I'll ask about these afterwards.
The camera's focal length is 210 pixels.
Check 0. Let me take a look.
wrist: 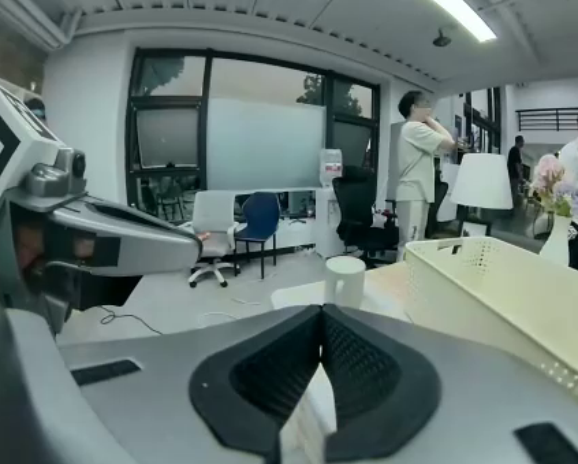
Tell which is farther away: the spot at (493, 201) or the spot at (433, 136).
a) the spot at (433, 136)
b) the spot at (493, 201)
a
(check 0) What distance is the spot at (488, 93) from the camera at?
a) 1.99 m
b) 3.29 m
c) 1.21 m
b
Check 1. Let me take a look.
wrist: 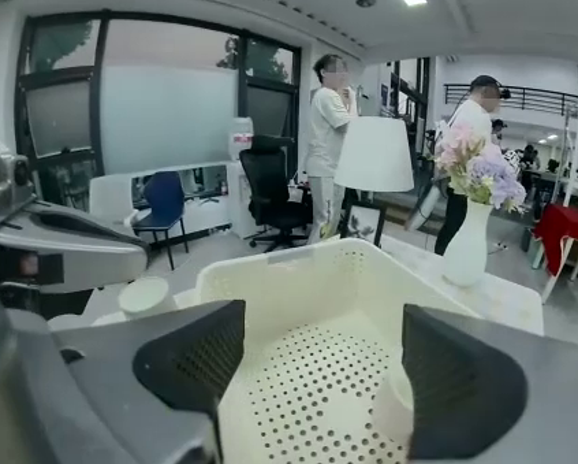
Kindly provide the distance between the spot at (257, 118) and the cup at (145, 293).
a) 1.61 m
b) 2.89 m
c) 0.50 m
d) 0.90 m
b
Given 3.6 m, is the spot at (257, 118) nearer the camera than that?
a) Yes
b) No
a
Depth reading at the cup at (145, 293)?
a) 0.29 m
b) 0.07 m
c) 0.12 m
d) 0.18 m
a
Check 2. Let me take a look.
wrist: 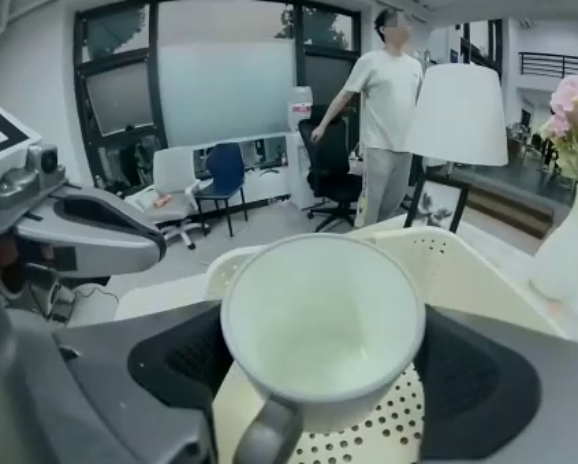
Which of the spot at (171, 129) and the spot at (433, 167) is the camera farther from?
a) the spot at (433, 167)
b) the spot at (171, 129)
a
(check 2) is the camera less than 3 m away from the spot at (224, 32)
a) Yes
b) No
a
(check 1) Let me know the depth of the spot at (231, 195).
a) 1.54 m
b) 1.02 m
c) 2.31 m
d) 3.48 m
c
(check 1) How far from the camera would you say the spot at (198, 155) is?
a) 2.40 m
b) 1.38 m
a
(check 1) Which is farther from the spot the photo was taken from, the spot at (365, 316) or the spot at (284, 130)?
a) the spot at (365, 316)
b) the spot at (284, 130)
b
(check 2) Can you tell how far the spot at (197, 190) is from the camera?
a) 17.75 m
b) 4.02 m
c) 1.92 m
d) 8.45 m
c
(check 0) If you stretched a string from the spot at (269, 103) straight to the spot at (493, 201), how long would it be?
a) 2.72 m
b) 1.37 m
a
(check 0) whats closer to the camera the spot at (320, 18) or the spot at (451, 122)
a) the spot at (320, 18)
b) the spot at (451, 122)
a
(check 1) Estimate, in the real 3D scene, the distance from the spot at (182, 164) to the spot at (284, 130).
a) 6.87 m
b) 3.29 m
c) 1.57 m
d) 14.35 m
c
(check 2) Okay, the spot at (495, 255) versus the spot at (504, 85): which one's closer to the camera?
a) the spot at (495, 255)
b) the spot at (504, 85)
a
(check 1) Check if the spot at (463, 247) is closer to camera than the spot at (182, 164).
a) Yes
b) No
a
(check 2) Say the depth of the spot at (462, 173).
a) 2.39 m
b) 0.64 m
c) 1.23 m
a
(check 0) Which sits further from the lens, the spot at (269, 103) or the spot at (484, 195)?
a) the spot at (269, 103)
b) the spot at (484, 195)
a
